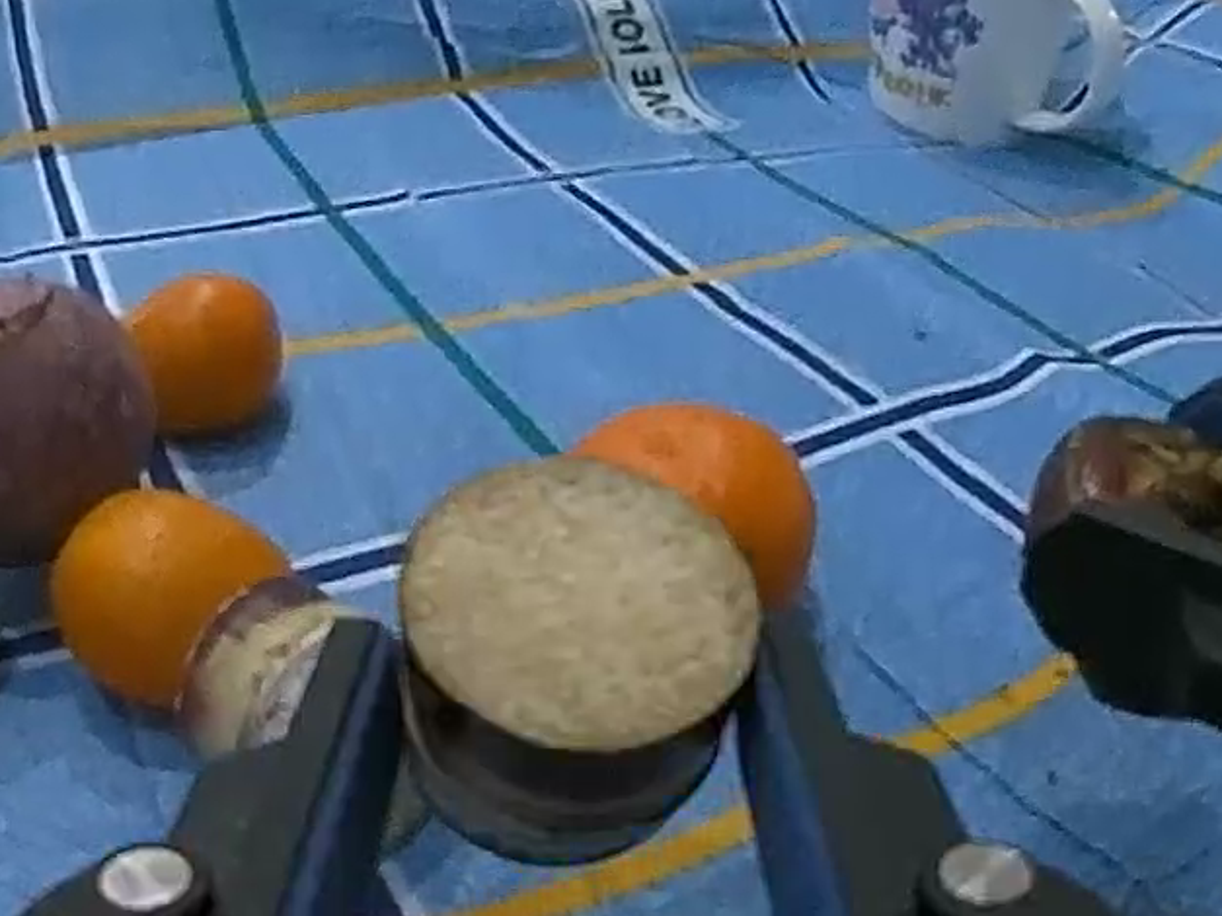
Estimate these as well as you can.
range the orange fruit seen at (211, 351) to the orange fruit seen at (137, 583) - 8.1 centimetres
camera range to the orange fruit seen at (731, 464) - 20.0 centimetres
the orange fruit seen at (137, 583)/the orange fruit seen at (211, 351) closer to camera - The orange fruit seen at (137, 583)
